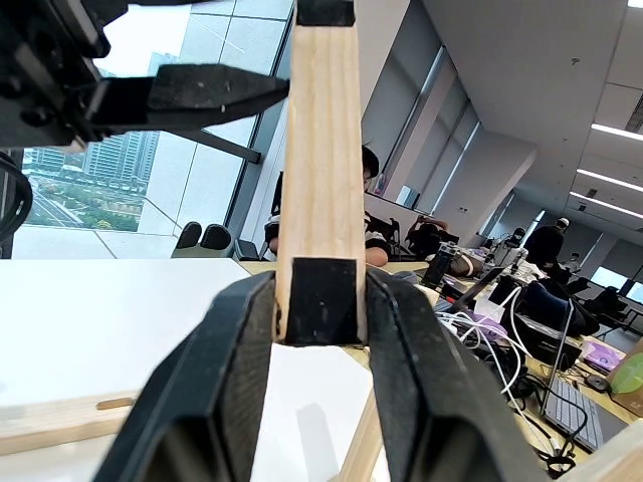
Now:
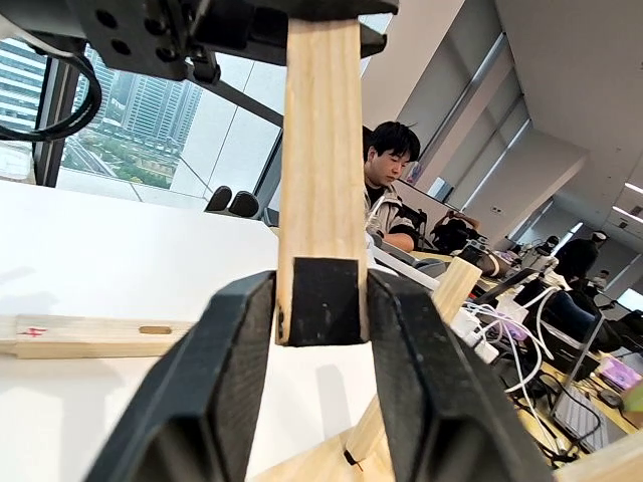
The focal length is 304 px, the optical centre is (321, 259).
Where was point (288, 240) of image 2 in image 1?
moved
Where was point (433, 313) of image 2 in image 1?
on the gripper
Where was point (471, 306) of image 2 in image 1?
[447, 316]
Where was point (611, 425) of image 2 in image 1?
[602, 412]
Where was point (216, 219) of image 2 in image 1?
[184, 263]
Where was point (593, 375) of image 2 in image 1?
[577, 361]
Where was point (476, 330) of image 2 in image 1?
hidden
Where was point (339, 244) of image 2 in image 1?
moved
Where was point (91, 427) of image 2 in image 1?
out of view
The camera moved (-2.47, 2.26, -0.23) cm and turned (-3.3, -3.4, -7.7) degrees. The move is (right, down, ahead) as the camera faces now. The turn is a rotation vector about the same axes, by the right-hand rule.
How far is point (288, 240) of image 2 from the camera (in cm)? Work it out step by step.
Match in image 1: it moved, so can't triangulate
Depth by eye ~ 9.9 cm
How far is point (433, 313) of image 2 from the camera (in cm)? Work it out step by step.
Match in image 1: it moves with the camera, so can't triangulate
Depth by eye ~ 6.8 cm
